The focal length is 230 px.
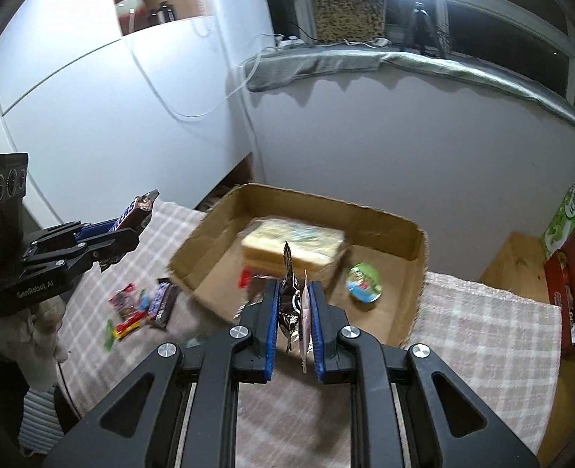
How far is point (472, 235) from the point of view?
585 mm

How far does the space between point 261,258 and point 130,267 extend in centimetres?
27.1

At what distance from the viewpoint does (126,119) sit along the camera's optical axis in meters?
0.371

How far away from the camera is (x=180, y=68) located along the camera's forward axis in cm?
43.4

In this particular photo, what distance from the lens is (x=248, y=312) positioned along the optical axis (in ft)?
0.296

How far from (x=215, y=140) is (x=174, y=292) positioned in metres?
0.505

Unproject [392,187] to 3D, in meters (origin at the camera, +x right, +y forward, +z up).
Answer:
(0.313, 0.635, 0.136)

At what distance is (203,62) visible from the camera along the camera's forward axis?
1.594 feet

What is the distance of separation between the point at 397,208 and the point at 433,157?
0.216 metres

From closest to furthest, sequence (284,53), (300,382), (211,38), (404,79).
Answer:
(300,382), (404,79), (211,38), (284,53)

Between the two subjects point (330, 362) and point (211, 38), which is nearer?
point (330, 362)

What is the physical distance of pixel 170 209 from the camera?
42.3cm

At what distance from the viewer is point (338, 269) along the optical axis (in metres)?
0.267

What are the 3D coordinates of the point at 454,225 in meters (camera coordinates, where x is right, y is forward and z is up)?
(0.530, 0.603, 0.023)

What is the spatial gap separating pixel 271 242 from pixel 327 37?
1152 mm

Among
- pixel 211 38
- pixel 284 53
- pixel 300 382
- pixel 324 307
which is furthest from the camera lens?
pixel 284 53

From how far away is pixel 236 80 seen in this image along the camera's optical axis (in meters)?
0.591

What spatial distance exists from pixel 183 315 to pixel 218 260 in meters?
0.091

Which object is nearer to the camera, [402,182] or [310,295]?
[310,295]

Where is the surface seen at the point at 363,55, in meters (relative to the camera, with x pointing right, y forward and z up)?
(0.176, 0.403, 0.411)

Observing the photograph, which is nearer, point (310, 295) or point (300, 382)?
point (310, 295)

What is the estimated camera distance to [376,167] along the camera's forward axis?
61.6 centimetres

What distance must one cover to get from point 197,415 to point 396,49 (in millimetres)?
854
